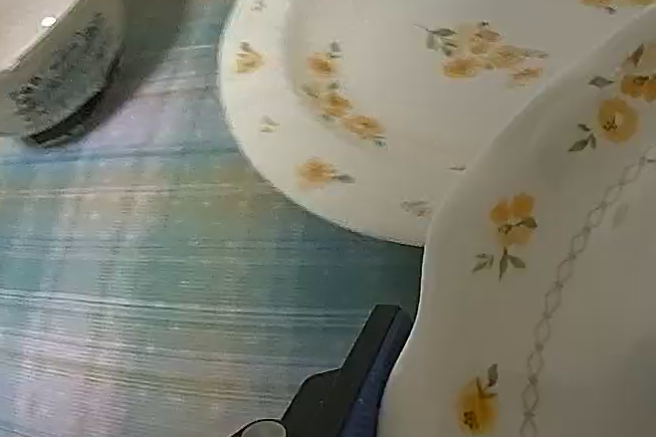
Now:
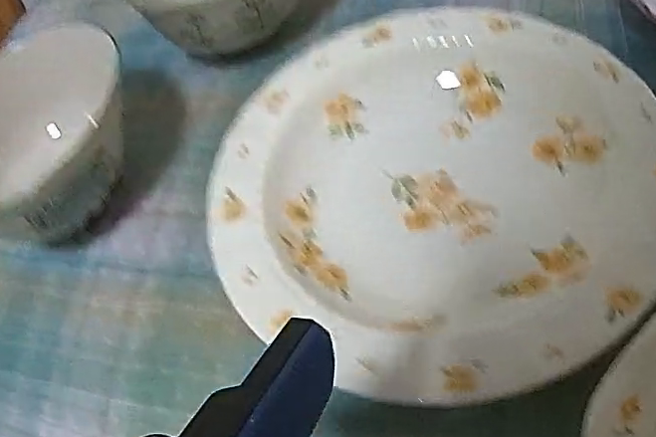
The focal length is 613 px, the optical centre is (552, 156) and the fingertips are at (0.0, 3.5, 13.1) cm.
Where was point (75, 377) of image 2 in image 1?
[66, 281]
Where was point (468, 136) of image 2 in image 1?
out of view
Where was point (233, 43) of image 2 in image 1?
out of view
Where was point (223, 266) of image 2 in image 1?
[237, 120]
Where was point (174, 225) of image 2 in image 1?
[180, 103]
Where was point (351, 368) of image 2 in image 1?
[392, 217]
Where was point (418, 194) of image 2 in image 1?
[456, 43]
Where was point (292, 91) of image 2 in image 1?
out of view
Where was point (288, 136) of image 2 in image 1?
out of view
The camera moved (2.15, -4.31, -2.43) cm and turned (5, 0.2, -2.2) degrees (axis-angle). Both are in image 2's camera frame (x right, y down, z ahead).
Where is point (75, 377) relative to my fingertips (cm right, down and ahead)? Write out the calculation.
Match in image 1: (66, 281)
Lens distortion: too large to triangulate
Depth ≈ 20.4 cm
Right of the camera ≈ -21.9 cm
Down from the camera ≈ 10.1 cm
Offset = (right, down, depth) − fingertips = (-21.9, 10.1, 20.4) − (0.0, 3.5, 13.1) = (-21.9, 6.6, 7.3) cm
If I closed now, would that point be between the fingertips? no
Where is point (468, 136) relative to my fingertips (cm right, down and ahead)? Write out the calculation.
Match in image 1: out of view, so can't triangulate
Depth ≈ 29.3 cm
Right of the camera = (x − centre x) × depth ÷ focal length = (468 − 552) × 29.3 ÷ 613 = -4.0 cm
Down from the camera = (y − centre y) × depth ÷ focal length = (136 − 156) × 29.3 ÷ 613 = -1.0 cm
Offset = (right, down, depth) − fingertips = (-4.0, -1.0, 29.3) − (0.0, 3.5, 13.1) = (-4.0, -4.5, 16.2) cm
If I closed now, would that point be between the fingertips? no
